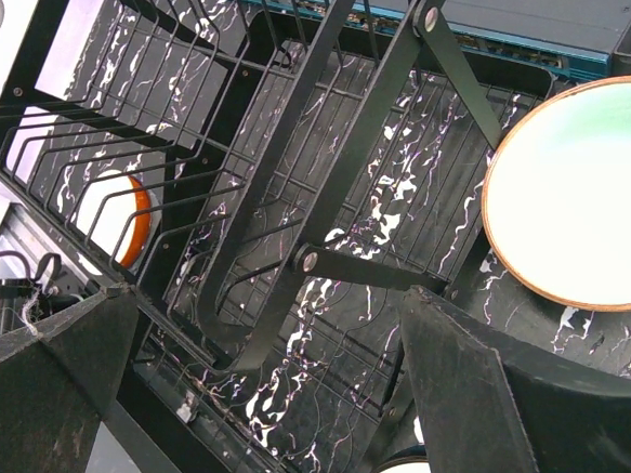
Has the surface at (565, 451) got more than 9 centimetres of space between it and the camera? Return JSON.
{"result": false}
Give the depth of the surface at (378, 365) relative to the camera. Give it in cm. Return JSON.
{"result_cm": 39.8}
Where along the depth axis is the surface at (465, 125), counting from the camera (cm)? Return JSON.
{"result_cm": 39.8}
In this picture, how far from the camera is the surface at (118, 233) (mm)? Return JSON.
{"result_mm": 484}
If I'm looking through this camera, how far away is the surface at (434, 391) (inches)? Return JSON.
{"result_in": 4.6}
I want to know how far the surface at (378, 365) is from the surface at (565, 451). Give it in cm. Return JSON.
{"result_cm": 34.5}
